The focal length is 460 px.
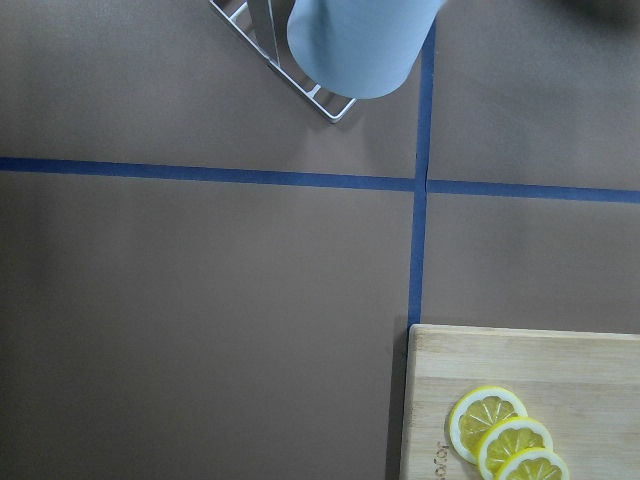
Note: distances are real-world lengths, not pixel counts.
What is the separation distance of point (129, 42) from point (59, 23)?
0.052 meters

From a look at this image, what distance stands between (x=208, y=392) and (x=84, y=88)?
0.798 ft

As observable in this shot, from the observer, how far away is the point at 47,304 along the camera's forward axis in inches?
13.47

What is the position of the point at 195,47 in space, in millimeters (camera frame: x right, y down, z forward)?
(-92, -144, 343)

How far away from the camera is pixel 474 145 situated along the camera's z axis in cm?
35.5

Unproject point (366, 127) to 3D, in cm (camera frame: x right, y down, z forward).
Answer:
(3.5, -8.7, 35.1)

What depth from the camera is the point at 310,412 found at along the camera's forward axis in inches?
13.94

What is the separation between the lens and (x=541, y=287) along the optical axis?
0.360 meters

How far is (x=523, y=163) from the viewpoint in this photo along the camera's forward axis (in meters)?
0.357

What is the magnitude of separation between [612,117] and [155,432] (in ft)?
1.394

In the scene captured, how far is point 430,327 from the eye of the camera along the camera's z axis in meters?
0.344

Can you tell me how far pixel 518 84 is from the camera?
0.355 m

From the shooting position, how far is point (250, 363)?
1.151 ft

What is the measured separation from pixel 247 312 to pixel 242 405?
0.071 metres

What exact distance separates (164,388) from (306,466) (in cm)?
12.3

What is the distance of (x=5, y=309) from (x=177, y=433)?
157 millimetres

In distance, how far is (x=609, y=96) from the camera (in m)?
0.358

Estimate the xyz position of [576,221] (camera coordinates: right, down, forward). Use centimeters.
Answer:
(19.9, -1.6, 36.0)
